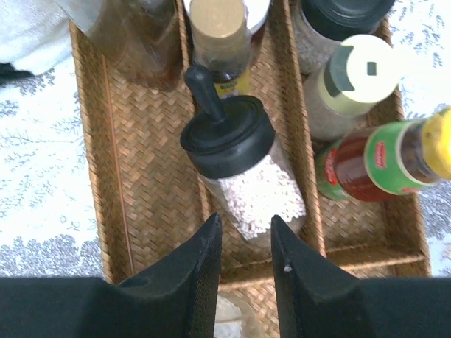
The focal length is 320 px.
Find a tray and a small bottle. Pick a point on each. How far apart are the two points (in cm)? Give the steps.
Tray: at (153, 202), depth ~ 30.1 cm
Small bottle: at (392, 158), depth ~ 16.0 cm
Difference in the image plane ~ 16.8 cm
Depth difference = 30.1 - 16.0 = 14.1 cm
Total distance = sqrt(difference in the image plane**2 + depth difference**2) = sqrt(16.8**2 + 14.1**2) = 21.9 cm
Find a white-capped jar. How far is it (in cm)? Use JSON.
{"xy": [258, 27], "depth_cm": 22.8}
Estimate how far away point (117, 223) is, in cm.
28.2
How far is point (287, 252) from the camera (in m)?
0.097
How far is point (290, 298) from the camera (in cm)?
7.8
